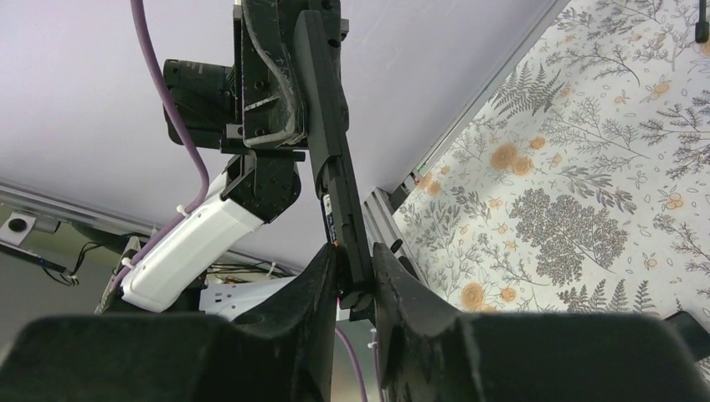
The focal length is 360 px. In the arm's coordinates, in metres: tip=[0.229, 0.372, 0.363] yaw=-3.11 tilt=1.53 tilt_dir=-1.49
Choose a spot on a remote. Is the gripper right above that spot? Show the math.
Remote: at (333, 167)
Going straight down, the gripper lands at: (665, 369)
Error right in the picture ≈ 0.010 m (as if seen from straight overhead; perspective puts the point's pixel left of the landing spot)
Error up in the picture ≈ 0.027 m
Picture right, in the arm's axes = (cos(yaw), sin(yaw)) = (cos(-3.11), sin(-3.11)) = (-1.000, -0.032)
Picture up, in the arm's axes = (-sin(yaw), cos(yaw)) = (0.032, -1.000)
Move = error right × picture right + error up × picture up = 0.010 × (-1.000, -0.032) + 0.027 × (0.032, -1.000) = (-0.009, -0.027) m
Goal = tip + move = (0.229, 0.372) + (-0.009, -0.027) = (0.220, 0.345) m
Distance to move = √((-0.009)² + (-0.027)²) = 0.028 m
Lined up (within 0.02 m)? 0.028 ≥ 0.02, so no
